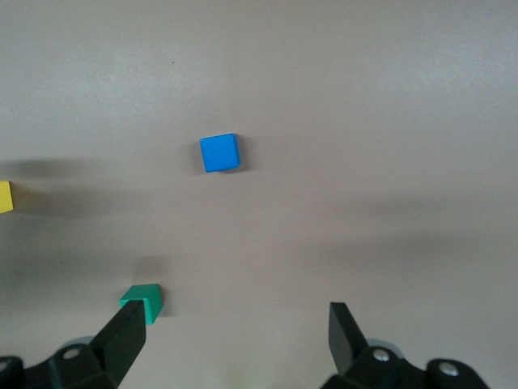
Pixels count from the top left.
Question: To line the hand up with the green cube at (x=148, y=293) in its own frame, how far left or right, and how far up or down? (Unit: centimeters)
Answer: Aligning the claw with the green cube at (x=148, y=293) in gripper coordinates takes 17.6 centimeters to the left and 14.7 centimeters down.

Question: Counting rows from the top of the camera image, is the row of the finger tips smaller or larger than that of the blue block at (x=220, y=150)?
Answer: The row number is larger for the finger tips.

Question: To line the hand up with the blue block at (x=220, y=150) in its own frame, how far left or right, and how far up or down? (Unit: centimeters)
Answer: It's 4.5 centimeters to the left and 9.1 centimeters up in the gripper's frame.

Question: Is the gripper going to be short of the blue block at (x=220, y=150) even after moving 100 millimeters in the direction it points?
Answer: Yes.

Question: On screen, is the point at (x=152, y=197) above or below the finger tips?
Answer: The point at (x=152, y=197) appears above the finger tips in the picture.

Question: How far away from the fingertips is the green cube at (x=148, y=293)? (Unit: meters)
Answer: It's 0.418 meters.

